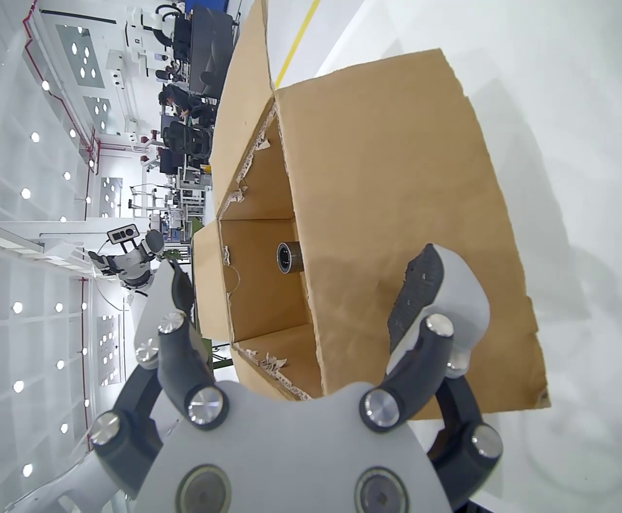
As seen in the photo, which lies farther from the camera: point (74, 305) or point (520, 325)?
Point (74, 305)

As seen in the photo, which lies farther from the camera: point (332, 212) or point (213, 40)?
Point (213, 40)

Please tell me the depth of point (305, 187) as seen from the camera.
5.7 inches

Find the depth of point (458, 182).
5.0 inches

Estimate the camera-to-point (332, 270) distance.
5.4 inches

